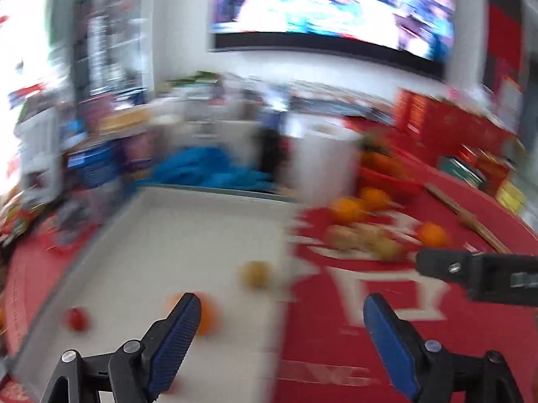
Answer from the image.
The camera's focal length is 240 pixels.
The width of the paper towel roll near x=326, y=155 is 0.084 m.
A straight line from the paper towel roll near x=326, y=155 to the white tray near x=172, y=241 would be 0.205 m long.
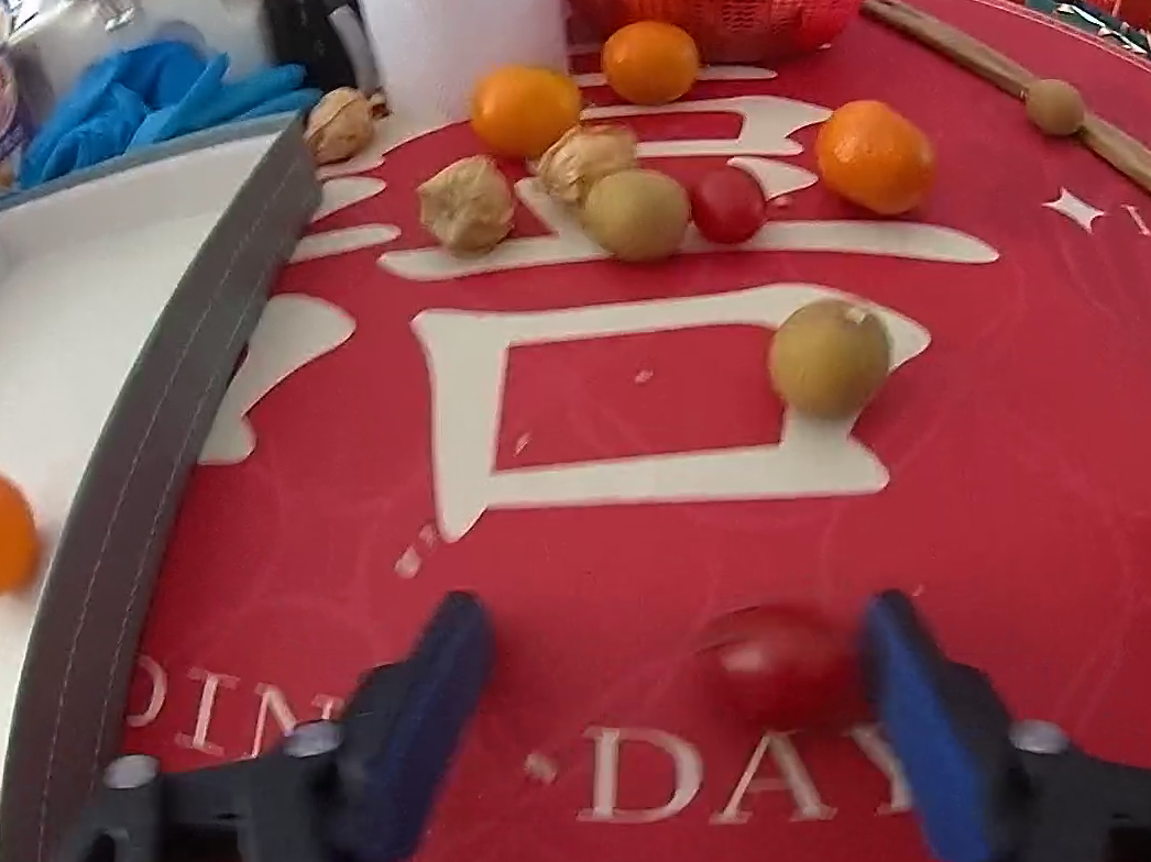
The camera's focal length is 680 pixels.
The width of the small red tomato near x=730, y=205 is 0.020 m.
